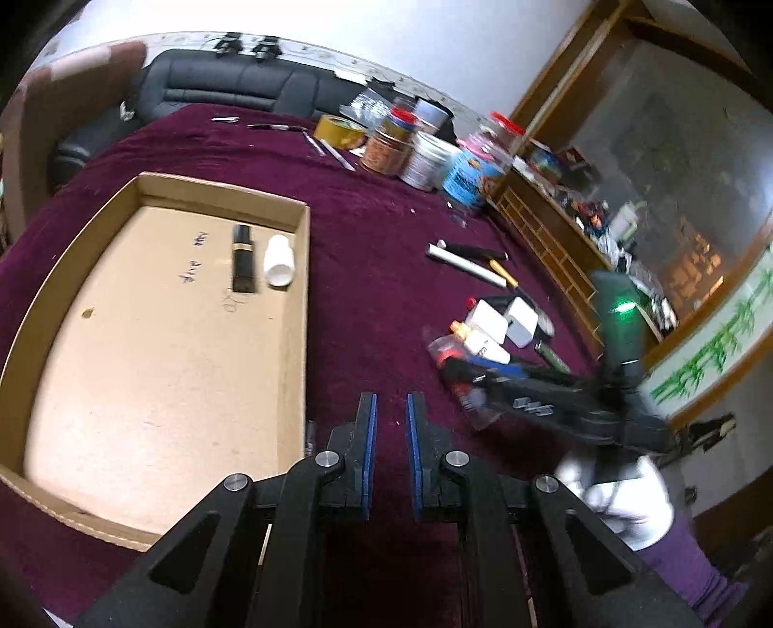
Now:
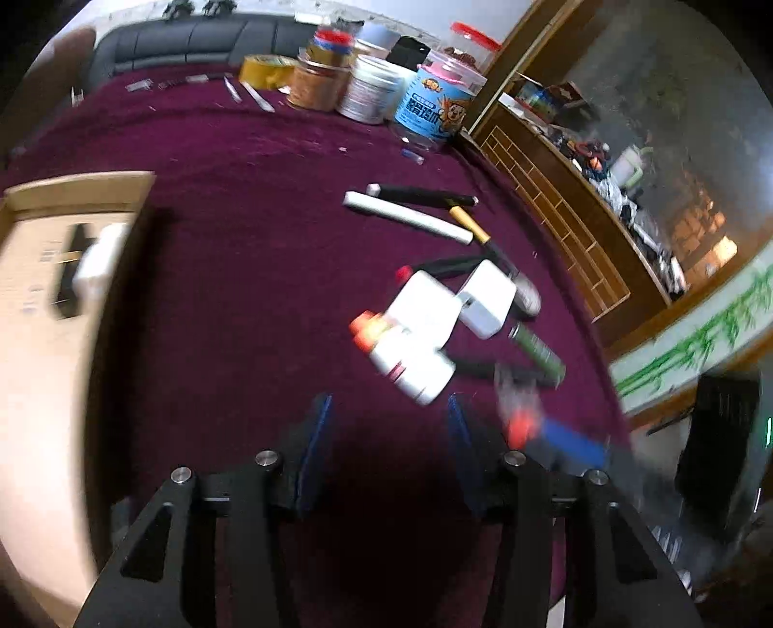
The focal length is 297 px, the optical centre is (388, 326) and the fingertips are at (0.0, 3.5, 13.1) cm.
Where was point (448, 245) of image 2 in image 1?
[491, 288]
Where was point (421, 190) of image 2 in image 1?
[470, 247]
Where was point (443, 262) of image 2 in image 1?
[491, 297]
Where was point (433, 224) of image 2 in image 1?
[482, 272]
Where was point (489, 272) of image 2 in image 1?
[521, 304]
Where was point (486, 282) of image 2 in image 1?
[521, 311]
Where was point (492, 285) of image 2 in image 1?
[524, 312]
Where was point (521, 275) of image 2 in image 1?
[540, 310]
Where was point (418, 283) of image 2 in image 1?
[483, 307]
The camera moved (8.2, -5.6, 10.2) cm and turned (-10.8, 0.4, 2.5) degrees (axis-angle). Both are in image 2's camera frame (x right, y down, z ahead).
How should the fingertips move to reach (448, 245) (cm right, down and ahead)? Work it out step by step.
Match in image 1: (491, 288)
Lens distortion: too large to triangulate
Depth by eye ≈ 29.6 cm
Right of the camera ≈ 6.3 cm
Down from the camera ≈ -8.4 cm
Offset = (right, down, depth) - fingertips = (6.3, -8.4, 29.6) - (0.0, 3.5, 13.1) = (6.3, -11.9, 16.5) cm
Between the fingers? no
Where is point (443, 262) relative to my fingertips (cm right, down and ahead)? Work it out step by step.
Match in image 1: (491, 297)
Lens distortion: too large to triangulate
Depth by eye ≈ 25.7 cm
Right of the camera ≈ 4.9 cm
Down from the camera ≈ -5.7 cm
Offset = (right, down, depth) - fingertips = (4.9, -5.7, 25.7) - (0.0, 3.5, 13.1) = (4.9, -9.2, 12.6) cm
Between the fingers? no
